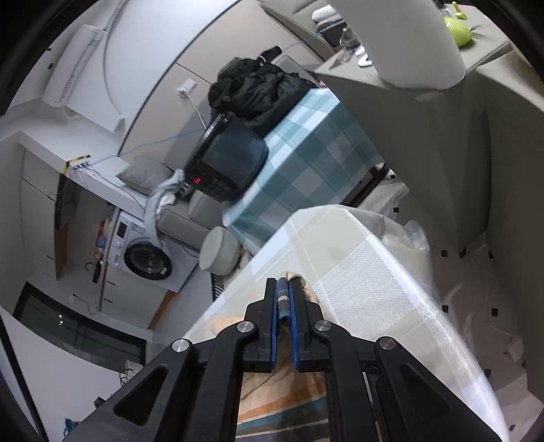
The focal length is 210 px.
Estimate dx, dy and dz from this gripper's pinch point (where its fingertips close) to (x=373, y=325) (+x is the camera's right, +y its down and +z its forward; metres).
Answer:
(0.077, 0.040, 0.019)

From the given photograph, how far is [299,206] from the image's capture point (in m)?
0.719

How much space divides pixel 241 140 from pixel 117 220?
1679 millimetres

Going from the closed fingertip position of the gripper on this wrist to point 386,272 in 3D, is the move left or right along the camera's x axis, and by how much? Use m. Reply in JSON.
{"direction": "right", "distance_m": 0.091}

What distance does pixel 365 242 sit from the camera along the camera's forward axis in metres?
0.191

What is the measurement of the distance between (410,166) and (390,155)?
0.390ft

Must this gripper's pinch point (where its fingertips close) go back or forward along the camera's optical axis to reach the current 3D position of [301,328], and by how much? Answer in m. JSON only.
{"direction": "back", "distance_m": 0.053}

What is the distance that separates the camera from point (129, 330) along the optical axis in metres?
2.392

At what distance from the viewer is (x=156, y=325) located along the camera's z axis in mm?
2580

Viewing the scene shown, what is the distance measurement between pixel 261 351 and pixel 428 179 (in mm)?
379

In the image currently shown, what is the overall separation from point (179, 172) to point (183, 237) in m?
0.550

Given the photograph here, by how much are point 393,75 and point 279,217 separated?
601 millimetres

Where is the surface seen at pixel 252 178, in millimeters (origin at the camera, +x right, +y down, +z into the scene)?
(-99, -194, 725)

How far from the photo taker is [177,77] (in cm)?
149.3

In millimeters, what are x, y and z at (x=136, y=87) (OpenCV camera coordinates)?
(-1512, -1537, 1394)

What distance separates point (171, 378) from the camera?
0.152 feet

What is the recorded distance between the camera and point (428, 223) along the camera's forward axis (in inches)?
21.27

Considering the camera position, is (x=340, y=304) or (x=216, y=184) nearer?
(x=340, y=304)

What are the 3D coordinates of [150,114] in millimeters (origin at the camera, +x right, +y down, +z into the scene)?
(-1345, -1232, 1601)

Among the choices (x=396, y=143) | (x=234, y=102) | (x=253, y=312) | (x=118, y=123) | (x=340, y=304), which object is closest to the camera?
(x=253, y=312)

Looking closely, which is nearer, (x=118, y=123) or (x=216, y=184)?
(x=216, y=184)

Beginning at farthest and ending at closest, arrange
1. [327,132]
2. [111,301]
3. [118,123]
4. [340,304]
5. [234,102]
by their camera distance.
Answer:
[111,301] > [118,123] > [234,102] > [327,132] > [340,304]

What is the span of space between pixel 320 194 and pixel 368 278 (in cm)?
57.2

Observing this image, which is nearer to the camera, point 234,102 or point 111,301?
point 234,102

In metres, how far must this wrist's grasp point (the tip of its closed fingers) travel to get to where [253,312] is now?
0.041

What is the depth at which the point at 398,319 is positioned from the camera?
0.443 ft

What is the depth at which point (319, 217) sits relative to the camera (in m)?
0.254
